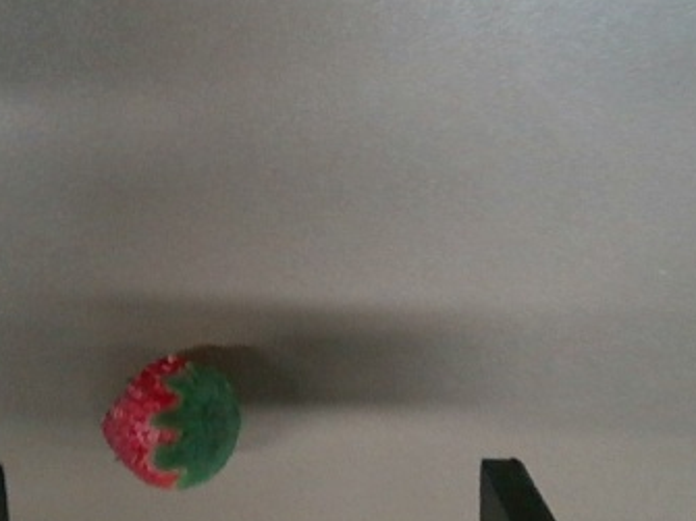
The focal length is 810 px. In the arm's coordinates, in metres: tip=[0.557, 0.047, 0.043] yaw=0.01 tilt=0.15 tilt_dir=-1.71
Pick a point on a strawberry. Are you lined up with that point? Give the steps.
Strawberry: pixel (173, 418)
Spot straight below the gripper: (258, 367)
Gap right in the picture: about -0.019 m
Gap up in the picture: about -0.003 m
Picture right, in the arm's axes = (cos(yaw), sin(yaw)) = (cos(0.01), sin(0.01)) = (1.000, 0.010)
Picture up, in the arm's axes = (-sin(yaw), cos(yaw)) = (-0.010, 1.000)
Move = gap right * picture right + gap up * picture up = -0.019 * (1.000, 0.010) + (-0.003) * (-0.010, 1.000) = (-0.019, -0.003) m
New position = tip + move = (0.557, 0.047) + (-0.019, -0.003) = (0.538, 0.044) m
Distance to move = sqrt((-0.019)^2 + (-0.003)^2) = 0.019 m
Lined up (within 0.02 m)? 0.019 < 0.02, so yes
